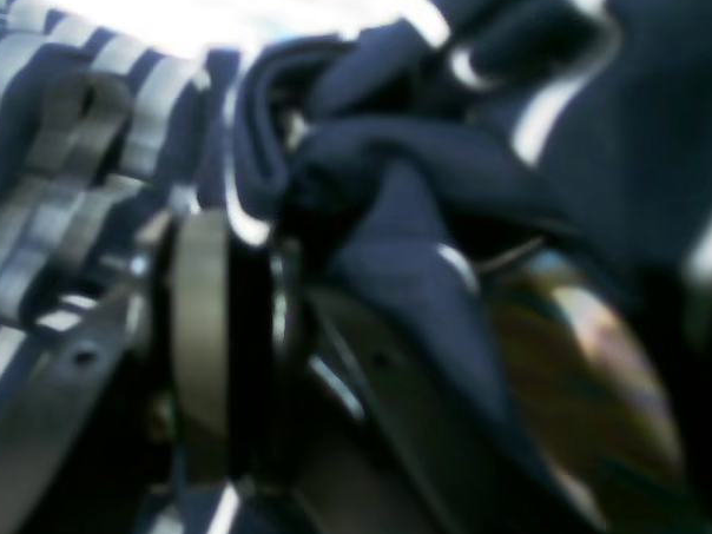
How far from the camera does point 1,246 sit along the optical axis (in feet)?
0.749

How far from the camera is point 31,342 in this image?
0.225 metres

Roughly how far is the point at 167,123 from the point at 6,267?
0.083 meters

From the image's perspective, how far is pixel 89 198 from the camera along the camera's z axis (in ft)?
0.766

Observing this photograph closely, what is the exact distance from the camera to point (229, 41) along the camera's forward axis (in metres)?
0.267

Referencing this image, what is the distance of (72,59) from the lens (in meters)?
0.241

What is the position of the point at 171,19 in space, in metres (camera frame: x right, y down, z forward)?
(-0.080, -0.107, 0.274)

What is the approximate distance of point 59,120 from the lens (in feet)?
0.778

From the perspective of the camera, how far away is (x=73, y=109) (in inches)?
9.33

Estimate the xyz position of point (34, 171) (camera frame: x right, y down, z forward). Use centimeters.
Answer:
(-12.6, -3.8, 23.6)

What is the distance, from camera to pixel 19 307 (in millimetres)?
222

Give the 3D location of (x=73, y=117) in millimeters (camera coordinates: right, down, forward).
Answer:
(-109, -58, 237)

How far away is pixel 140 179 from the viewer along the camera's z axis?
0.238 meters

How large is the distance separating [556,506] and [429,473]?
1.2cm
